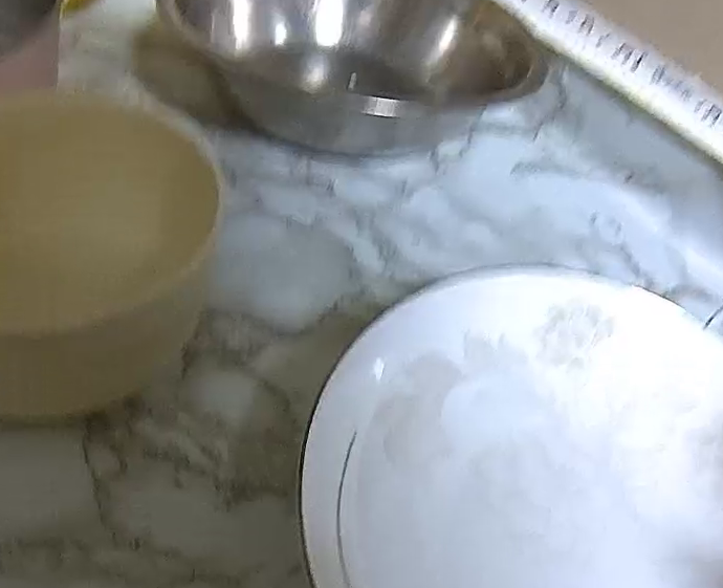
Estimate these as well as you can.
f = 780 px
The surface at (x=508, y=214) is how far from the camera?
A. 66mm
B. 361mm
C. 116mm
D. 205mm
B.
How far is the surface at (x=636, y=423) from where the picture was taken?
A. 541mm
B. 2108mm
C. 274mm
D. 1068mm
C.
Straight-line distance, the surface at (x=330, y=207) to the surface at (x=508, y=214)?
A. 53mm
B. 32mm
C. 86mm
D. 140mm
C.
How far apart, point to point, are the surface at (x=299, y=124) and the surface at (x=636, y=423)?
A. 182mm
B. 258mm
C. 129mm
A.
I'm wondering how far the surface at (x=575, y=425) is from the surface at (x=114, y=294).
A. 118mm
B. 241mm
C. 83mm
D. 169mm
D.
